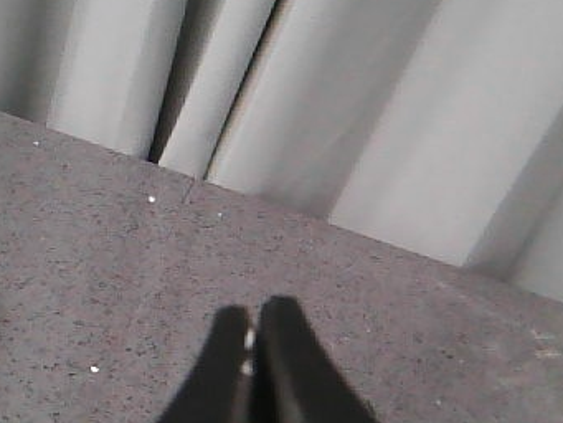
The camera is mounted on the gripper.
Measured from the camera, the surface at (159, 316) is 55.3 centimetres away.
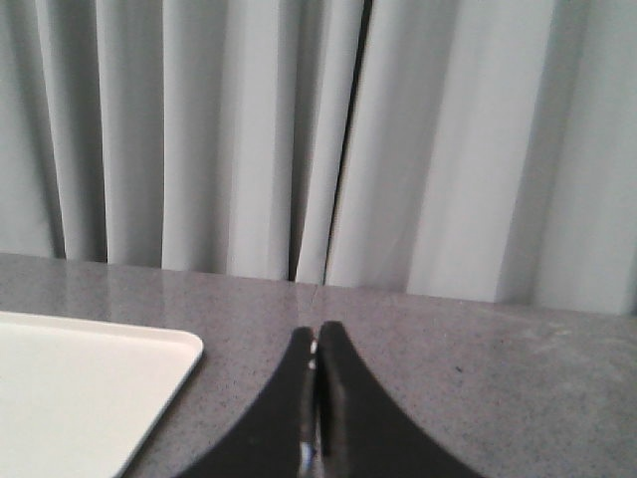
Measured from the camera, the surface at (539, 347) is 55.4 centimetres away.
